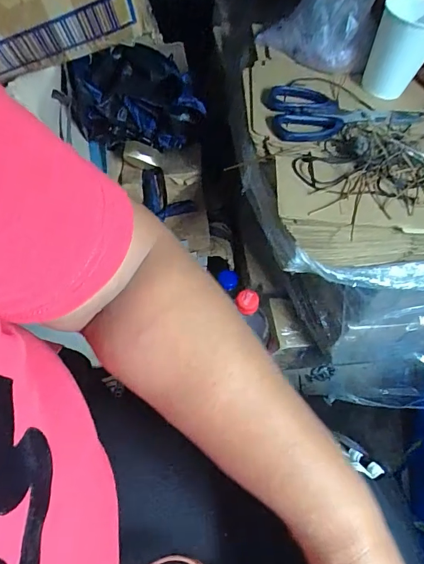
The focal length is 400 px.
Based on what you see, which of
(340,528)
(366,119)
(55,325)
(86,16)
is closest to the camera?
(340,528)

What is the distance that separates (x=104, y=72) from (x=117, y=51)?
0.04 metres

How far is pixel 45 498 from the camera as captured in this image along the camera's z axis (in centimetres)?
15.8

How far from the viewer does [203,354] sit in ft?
0.71

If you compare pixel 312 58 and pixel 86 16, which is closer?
pixel 86 16

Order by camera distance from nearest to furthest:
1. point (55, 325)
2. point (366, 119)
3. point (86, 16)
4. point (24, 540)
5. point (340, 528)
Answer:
point (24, 540) < point (340, 528) < point (55, 325) < point (86, 16) < point (366, 119)

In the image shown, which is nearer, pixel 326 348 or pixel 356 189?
pixel 356 189

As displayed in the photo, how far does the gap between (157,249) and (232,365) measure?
0.08 meters

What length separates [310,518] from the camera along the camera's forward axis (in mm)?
202

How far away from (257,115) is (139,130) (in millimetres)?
181

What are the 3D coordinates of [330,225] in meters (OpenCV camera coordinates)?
(0.114, -0.054, 0.396)

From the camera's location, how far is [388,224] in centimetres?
39.2

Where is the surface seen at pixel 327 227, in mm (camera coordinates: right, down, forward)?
(112, -52, 396)

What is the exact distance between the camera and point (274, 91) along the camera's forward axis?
0.47 metres

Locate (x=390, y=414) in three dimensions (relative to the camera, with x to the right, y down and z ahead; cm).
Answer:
(32.5, 24.3, 73.4)

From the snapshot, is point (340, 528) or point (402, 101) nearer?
point (340, 528)

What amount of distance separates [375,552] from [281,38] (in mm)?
537

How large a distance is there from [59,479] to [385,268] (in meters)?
0.37

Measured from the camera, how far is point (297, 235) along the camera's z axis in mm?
400

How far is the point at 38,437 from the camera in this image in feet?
0.53

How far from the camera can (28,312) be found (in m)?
0.19

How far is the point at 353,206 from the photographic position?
40.1 centimetres

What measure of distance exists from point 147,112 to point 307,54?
210mm
